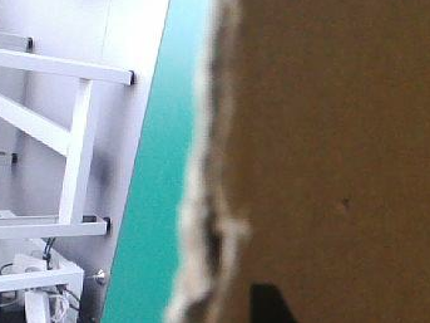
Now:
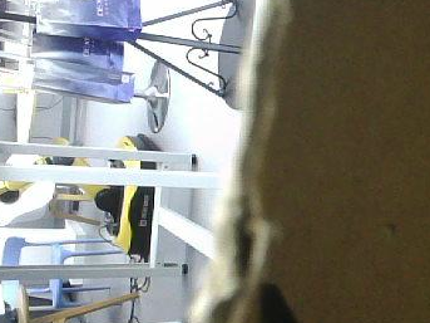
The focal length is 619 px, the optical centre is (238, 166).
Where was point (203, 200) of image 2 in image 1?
[40, 84]
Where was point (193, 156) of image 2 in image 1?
[29, 39]
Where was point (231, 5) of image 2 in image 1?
out of view
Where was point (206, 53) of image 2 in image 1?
out of view
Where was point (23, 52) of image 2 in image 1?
out of view
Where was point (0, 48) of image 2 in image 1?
out of view
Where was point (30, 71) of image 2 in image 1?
out of view
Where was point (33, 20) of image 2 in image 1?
out of view
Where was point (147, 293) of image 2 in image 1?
out of view
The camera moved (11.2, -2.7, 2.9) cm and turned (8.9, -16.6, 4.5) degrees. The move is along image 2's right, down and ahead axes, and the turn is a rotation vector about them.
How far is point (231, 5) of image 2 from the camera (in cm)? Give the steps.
In image 1: out of view, so can't triangulate
Estimated depth ~ 274.0 cm
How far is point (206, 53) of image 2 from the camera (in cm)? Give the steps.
In image 1: out of view, so can't triangulate
Estimated depth ~ 295.3 cm
